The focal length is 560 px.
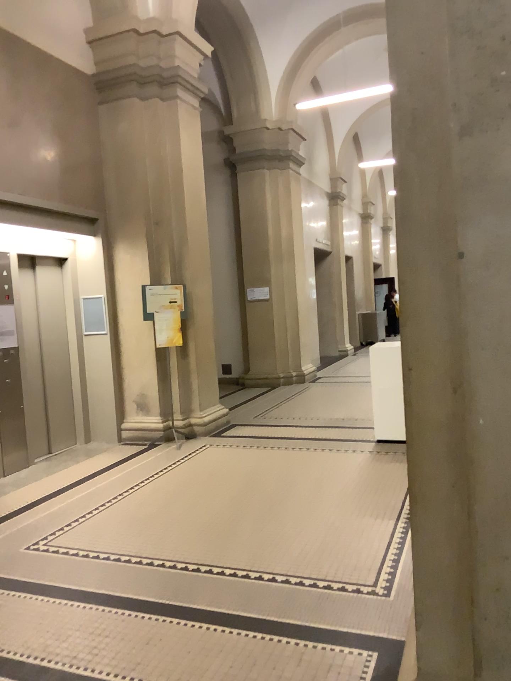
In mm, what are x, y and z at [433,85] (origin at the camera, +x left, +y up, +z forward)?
(-531, 733, 1668)

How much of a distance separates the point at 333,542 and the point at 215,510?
103 centimetres

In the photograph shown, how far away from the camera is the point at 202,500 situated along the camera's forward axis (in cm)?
443

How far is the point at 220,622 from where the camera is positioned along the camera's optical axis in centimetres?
271

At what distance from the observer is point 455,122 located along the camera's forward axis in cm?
154

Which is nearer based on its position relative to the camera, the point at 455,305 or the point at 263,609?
the point at 455,305

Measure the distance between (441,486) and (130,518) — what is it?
2.97 meters

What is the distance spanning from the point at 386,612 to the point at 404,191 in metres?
2.04

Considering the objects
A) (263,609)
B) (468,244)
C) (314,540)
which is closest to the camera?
(468,244)

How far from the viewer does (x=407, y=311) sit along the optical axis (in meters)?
1.81

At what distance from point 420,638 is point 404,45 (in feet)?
6.18

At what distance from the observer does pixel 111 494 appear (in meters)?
4.64

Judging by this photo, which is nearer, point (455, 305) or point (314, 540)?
point (455, 305)

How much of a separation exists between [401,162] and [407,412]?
2.64ft

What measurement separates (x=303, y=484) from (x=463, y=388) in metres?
3.29

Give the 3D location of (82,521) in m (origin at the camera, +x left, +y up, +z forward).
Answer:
(1.25, -1.37, 4.11)

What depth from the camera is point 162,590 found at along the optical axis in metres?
3.06

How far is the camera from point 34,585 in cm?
321

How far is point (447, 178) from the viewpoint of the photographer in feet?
5.31

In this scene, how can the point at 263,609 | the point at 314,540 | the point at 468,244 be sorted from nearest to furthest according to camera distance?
the point at 468,244, the point at 263,609, the point at 314,540

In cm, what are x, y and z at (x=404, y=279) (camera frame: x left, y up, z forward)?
(-48, 17, 179)

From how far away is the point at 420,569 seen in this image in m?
1.83
